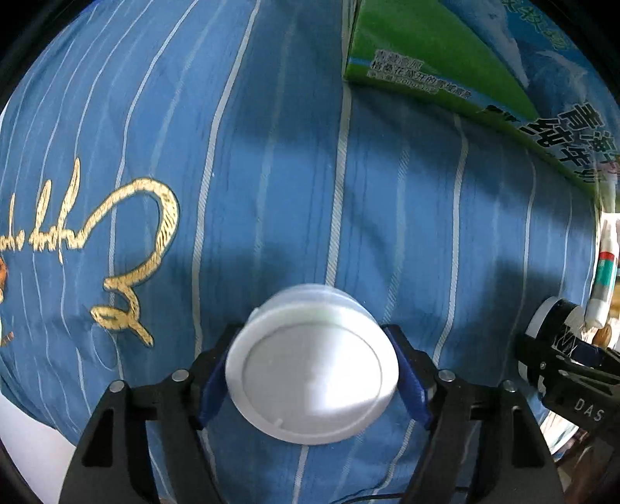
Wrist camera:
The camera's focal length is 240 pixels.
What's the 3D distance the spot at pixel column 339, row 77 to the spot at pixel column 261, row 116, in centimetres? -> approx. 4.3 cm
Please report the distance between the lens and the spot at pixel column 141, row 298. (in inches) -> approx. 3.8 in
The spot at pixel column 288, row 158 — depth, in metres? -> approx. 0.091 m
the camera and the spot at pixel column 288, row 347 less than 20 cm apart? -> yes
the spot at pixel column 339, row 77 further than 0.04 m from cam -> yes
